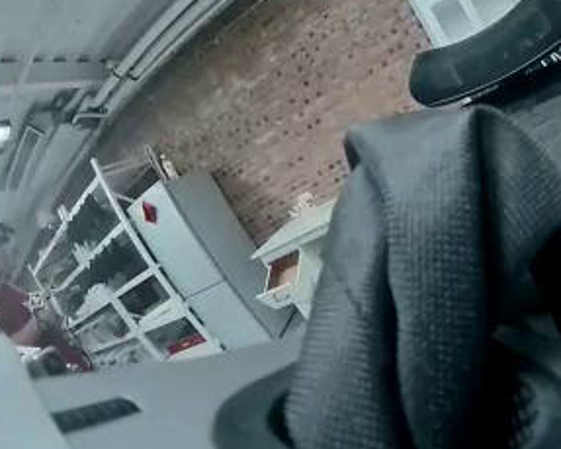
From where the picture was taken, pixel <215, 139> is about 2.54 meters away.
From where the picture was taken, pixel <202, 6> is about 1.88 meters away.
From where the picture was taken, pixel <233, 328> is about 2.50 meters away.
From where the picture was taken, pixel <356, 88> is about 1.87 meters away.
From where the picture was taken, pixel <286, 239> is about 2.05 meters away.
